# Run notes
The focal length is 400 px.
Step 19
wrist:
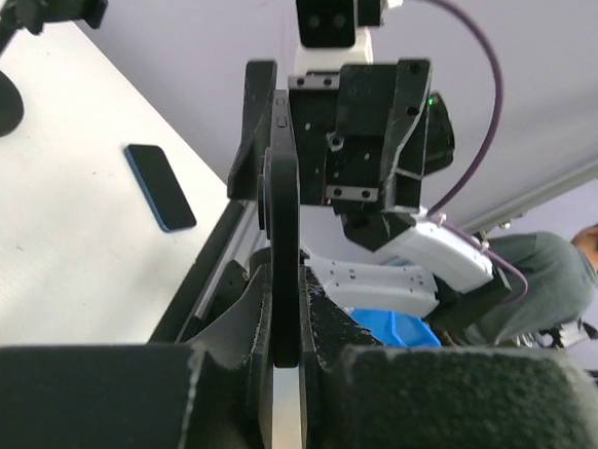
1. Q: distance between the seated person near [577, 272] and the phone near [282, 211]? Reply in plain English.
Around 193.0 centimeters.
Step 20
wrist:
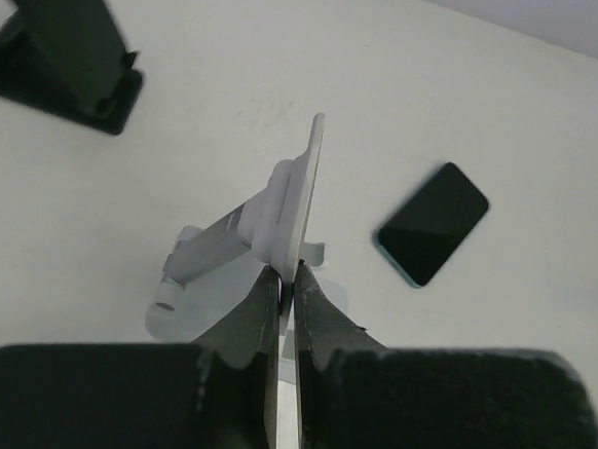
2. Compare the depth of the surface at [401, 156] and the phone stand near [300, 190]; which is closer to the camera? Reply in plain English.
The phone stand near [300, 190] is in front.
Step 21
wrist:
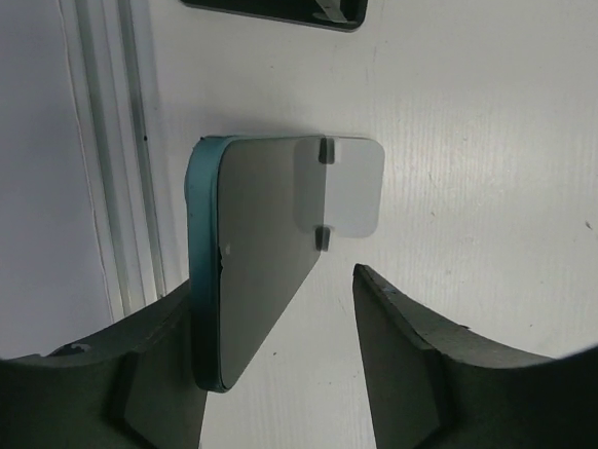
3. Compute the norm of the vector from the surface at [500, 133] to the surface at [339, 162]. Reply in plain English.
About 10.9 centimeters.
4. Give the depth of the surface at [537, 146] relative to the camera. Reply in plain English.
27.2 centimeters.
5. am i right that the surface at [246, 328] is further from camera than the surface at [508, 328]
No
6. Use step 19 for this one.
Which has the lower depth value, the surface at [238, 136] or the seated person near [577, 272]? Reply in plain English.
the surface at [238, 136]
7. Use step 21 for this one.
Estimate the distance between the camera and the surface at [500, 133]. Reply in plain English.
Estimated at 26.9 centimeters.
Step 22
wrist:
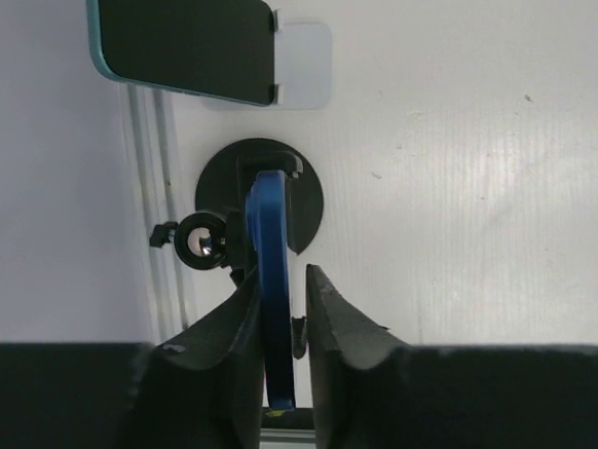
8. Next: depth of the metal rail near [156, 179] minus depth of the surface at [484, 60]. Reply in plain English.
Roughly 5.6 centimeters farther from the camera.
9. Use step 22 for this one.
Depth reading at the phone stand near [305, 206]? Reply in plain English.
34.1 centimeters.
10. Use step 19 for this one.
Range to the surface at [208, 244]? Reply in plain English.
63.9 centimeters.
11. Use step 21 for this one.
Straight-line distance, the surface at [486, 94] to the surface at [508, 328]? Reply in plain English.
That's roughly 17.3 centimeters.
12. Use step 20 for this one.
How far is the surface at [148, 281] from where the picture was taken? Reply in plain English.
Around 31.4 centimeters.
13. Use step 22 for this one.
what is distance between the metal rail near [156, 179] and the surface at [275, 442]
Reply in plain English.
Somewhere around 28.3 centimeters.
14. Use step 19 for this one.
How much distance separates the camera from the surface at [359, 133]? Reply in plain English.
28.0 centimeters or so.
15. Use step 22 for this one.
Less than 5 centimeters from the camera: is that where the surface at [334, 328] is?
No
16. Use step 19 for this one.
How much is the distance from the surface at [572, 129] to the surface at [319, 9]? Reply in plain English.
Straight line: 60.1 centimeters.
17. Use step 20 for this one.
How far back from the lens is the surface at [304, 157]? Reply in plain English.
Approximately 14.2 centimeters.
